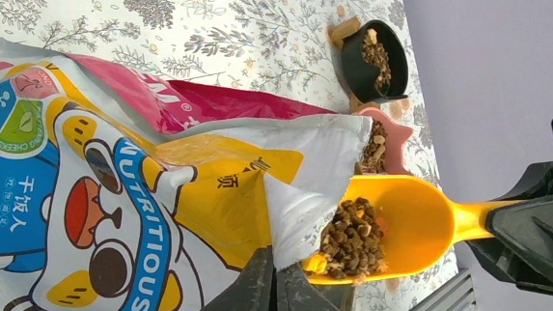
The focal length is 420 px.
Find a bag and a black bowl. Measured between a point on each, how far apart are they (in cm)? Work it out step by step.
Bag: at (114, 180), depth ≈ 17.9 cm
Black bowl: at (361, 73), depth ≈ 63.0 cm
Difference across the image ≈ 27.1 cm
Depth difference = 63.0 − 17.9 = 45.1 cm
Distance = √(difference across the image² + depth difference²) = √(27.1² + 45.1²) = 52.6 cm
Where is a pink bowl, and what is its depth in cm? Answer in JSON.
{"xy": [399, 132], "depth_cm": 64.4}
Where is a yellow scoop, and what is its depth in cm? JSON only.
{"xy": [424, 221], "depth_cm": 24.9}
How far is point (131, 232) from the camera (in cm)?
17.3
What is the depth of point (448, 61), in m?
0.805
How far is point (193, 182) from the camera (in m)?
0.163
